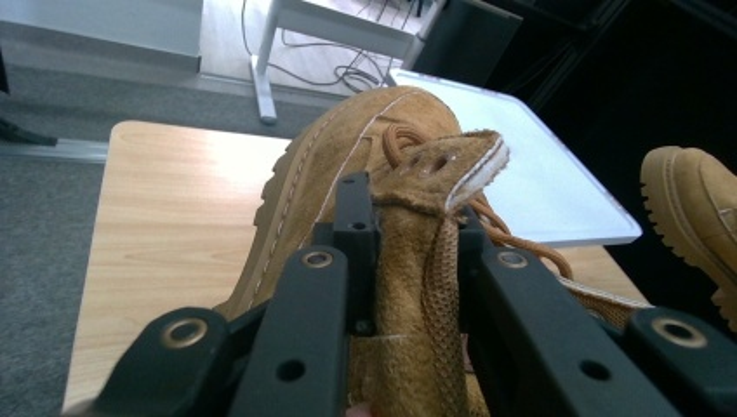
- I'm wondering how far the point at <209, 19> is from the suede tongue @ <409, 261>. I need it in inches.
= 88.3
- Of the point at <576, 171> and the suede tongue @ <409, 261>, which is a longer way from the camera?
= point at <576, 171>
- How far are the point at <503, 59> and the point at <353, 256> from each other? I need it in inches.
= 73.9
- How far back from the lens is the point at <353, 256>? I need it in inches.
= 3.3
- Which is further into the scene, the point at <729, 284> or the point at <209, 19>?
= point at <209, 19>
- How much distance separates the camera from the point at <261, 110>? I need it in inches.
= 62.0
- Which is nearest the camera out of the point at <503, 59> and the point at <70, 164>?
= point at <70, 164>
